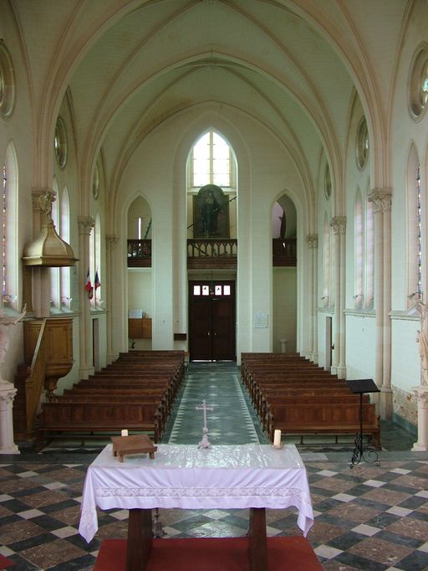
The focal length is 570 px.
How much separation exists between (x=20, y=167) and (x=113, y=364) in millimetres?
9418

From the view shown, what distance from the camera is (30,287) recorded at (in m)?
14.1

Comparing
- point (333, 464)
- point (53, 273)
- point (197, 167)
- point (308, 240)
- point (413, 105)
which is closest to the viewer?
point (333, 464)

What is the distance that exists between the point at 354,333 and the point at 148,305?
518 inches

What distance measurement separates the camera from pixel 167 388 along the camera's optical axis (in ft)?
50.3

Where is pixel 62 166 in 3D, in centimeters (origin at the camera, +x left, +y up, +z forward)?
(479, 376, 1808)

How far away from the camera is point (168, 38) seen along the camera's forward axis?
63.1 ft

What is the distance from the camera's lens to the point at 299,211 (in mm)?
26422

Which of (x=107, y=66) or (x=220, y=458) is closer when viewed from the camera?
(x=220, y=458)

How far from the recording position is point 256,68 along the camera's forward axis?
2034 cm

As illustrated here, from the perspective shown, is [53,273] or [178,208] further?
[178,208]

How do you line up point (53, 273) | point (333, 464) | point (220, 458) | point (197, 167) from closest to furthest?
point (220, 458), point (333, 464), point (53, 273), point (197, 167)

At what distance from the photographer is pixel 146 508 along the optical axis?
518cm

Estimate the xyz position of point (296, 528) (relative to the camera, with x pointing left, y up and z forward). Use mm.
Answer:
(-962, -2838, 6695)

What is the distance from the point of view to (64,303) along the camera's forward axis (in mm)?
18297

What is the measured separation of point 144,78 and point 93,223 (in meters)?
5.36

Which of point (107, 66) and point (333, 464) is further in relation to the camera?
point (107, 66)

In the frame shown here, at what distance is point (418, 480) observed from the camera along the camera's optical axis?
8.56 m

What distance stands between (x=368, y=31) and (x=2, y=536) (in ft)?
44.6

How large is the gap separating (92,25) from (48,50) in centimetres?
135

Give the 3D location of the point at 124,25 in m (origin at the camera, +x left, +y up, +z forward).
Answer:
(2.76, 7.97, 17.59)

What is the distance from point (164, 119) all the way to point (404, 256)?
51.9ft

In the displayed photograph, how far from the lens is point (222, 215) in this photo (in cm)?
2945
